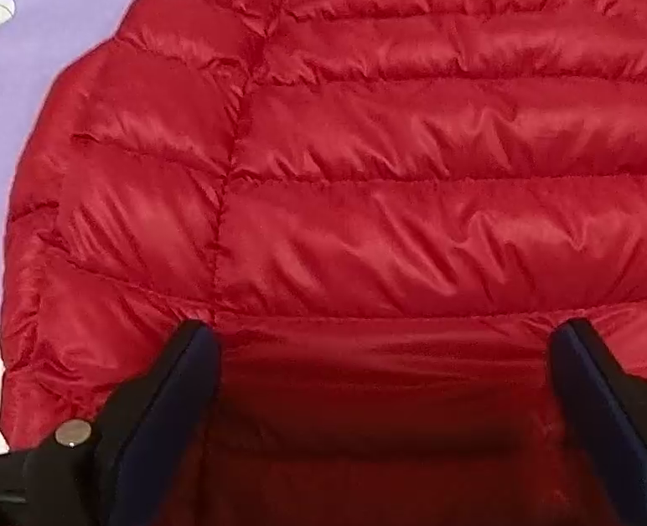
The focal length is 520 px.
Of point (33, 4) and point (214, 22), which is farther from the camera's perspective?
point (33, 4)

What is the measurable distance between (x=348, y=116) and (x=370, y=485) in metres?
0.09

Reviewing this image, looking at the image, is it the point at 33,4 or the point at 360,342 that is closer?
the point at 360,342

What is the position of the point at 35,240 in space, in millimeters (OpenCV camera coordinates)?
(-83, -4, 131)

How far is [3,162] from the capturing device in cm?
22.0

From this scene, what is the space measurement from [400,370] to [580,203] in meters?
0.05

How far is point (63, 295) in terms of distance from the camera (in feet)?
0.36

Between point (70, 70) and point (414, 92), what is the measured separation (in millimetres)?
129

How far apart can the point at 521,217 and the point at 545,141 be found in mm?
21

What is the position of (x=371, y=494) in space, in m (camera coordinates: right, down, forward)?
(0.008, 0.047, 0.096)

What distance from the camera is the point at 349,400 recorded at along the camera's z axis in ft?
0.35

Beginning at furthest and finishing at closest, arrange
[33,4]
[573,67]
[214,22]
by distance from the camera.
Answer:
[33,4] → [214,22] → [573,67]

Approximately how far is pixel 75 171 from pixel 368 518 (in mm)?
108

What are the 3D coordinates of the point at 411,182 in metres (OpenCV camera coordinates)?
(0.020, -0.018, 0.116)

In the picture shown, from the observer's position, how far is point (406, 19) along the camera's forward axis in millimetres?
136

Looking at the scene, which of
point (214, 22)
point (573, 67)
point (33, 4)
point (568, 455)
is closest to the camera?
point (568, 455)

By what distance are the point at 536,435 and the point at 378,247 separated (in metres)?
0.05

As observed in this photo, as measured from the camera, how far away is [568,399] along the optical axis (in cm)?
9.2

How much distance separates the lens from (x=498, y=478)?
0.308 ft

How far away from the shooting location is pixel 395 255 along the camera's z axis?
0.356 feet

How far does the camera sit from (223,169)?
12.5cm

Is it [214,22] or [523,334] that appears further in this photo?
[214,22]

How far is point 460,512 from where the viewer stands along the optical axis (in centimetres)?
9.2
